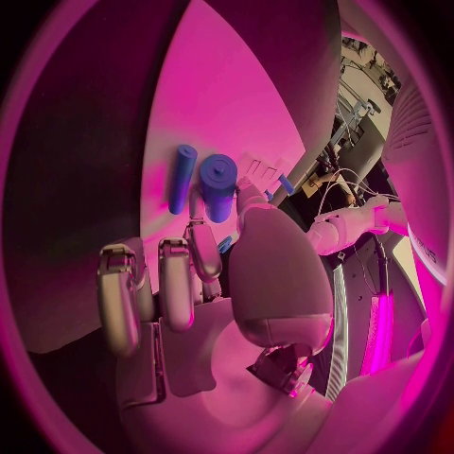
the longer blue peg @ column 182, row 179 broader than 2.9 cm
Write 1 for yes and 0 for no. 0
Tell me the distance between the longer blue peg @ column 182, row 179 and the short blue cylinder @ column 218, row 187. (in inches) It comes to 1.4 in.
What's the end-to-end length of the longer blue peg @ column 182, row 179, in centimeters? Probably 5.0 cm.
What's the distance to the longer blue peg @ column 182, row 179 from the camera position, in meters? Maybe 0.088 m.
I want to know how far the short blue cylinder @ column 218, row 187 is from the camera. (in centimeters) It's 11.1 cm away.
